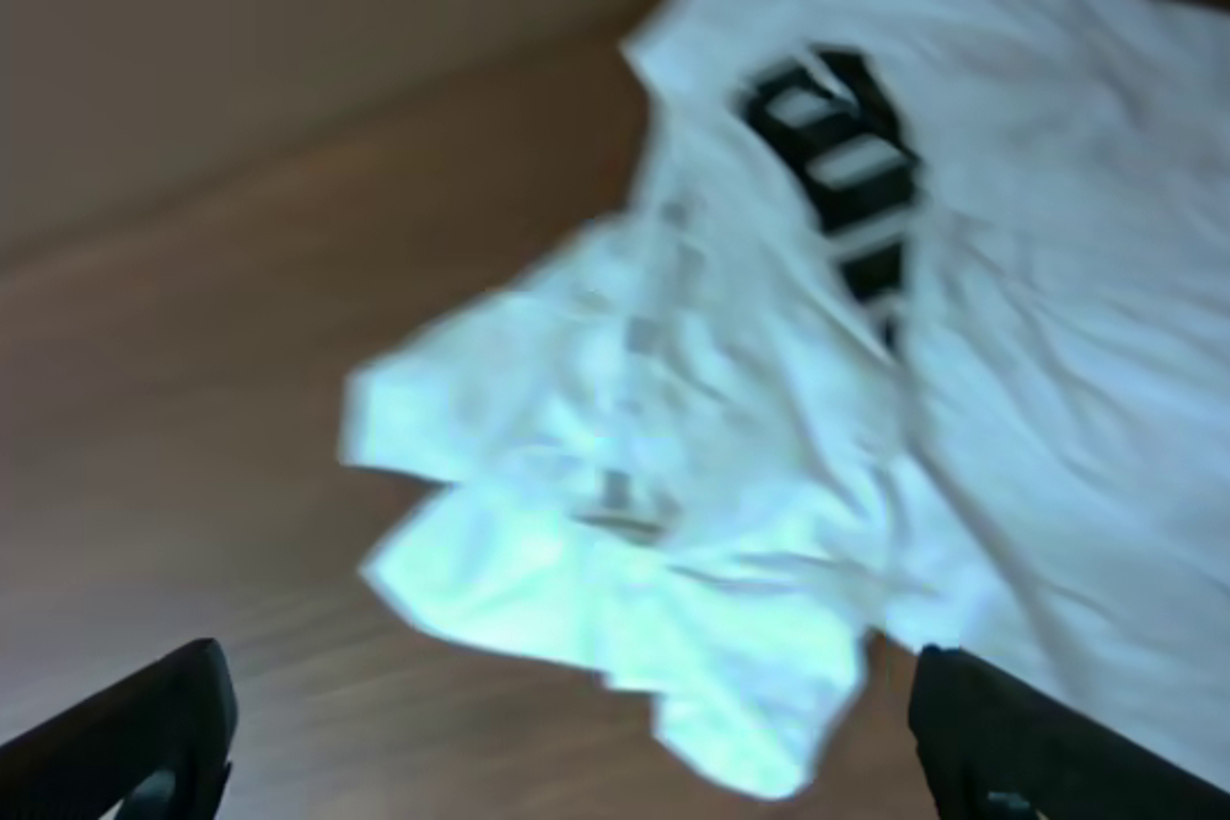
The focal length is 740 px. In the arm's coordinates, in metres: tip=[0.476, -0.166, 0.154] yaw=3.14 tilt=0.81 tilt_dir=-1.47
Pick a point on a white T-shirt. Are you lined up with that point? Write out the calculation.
White T-shirt: at (732, 456)
Spot straight below the gripper: (642, 693)
Error right in the image ≈ 0.033 m
Error up in the image ≈ 0.077 m
Image right, in the arm's axes = (cos(yaw), sin(yaw)) = (cos(3.14), sin(3.14)) = (-1.000, 0.002)
Image up, in the arm's axes = (-sin(yaw), cos(yaw)) = (-0.002, -1.000)
Move = error right × image right + error up × image up = 0.033 × (-1.000, 0.002) + 0.077 × (-0.002, -1.000) = (-0.033, -0.077) m
Goal = tip + move = (0.476, -0.166) + (-0.033, -0.077) = (0.443, -0.243) m
Length of the move = √((-0.033)² + (-0.077)²) = 0.084 m
Lined up (within 0.02 m)? 0.084 ≥ 0.02, so no
